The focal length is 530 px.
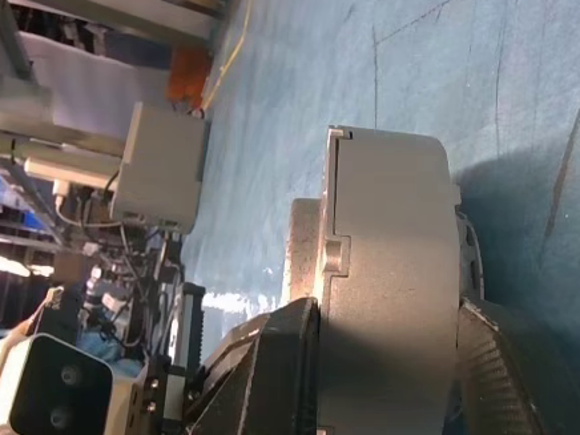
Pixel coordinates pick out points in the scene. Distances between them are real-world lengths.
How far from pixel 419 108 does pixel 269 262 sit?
0.18 m

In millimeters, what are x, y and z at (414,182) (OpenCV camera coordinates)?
(26, -7, 110)

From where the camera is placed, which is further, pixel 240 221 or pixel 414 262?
pixel 240 221

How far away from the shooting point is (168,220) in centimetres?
76.6

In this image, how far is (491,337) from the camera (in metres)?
0.08

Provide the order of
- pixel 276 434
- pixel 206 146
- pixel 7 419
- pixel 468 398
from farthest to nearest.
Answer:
pixel 206 146 > pixel 7 419 > pixel 468 398 > pixel 276 434

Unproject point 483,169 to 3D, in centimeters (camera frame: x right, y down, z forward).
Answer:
(5.4, -1.3, 14.2)

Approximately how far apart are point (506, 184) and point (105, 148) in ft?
2.83

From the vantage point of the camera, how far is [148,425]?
200mm

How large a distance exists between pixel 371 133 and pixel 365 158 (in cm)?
1.1

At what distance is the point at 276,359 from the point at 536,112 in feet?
0.31

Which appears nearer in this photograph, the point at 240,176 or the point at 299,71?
the point at 299,71

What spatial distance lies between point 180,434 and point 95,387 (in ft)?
0.15

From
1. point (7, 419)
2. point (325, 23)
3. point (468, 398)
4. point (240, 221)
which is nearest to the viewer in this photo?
point (468, 398)

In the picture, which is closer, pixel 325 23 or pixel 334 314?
pixel 334 314

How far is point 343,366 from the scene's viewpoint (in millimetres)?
93

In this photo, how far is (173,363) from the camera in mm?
224

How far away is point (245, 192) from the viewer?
479 millimetres

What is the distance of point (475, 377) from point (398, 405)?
1.8 cm

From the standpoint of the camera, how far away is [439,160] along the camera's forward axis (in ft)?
0.38

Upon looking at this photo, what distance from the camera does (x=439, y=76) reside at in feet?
0.59

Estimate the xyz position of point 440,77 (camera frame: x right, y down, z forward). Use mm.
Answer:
(52, -47, 179)

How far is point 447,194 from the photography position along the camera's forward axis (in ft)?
0.35
